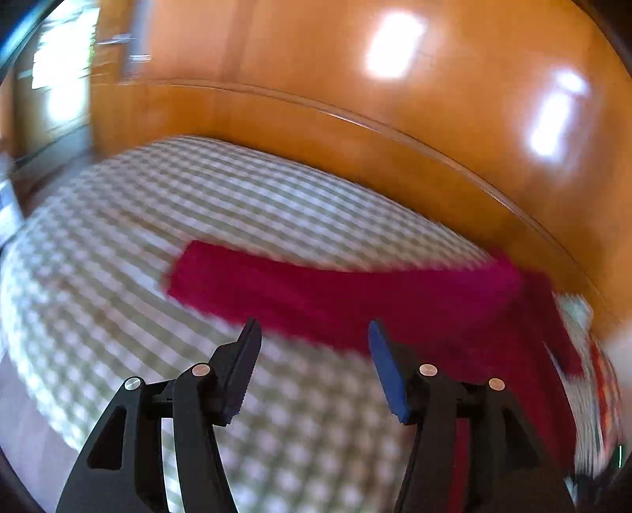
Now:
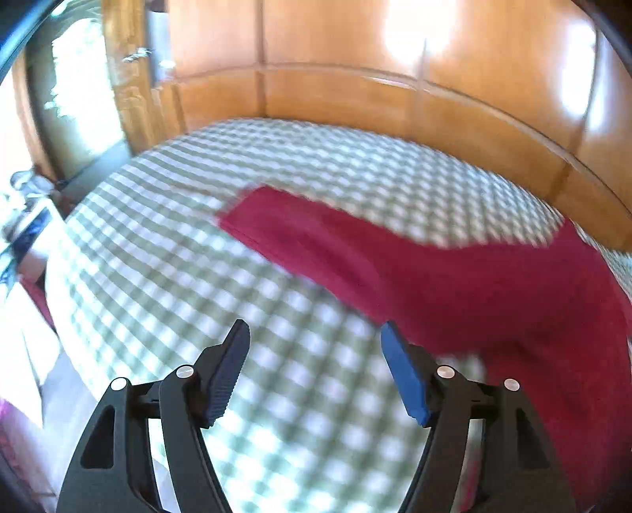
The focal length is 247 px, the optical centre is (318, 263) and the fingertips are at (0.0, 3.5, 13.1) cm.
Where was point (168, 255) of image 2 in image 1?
[114, 298]
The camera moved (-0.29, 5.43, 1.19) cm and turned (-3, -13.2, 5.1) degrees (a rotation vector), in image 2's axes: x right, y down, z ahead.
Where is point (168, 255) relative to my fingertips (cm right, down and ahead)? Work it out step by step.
In image 1: (114, 298)
Lens distortion: too large to triangulate
Depth ~ 24.4 cm
Right of the camera ~ -17.1 cm
Down from the camera ~ -0.9 cm
Offset = (right, down, depth) - fingertips = (-17.1, -0.9, 24.4) - (0.0, 3.5, 13.1) = (-17.1, -4.4, 11.3) cm
Would the fingertips close on that exact spot? no
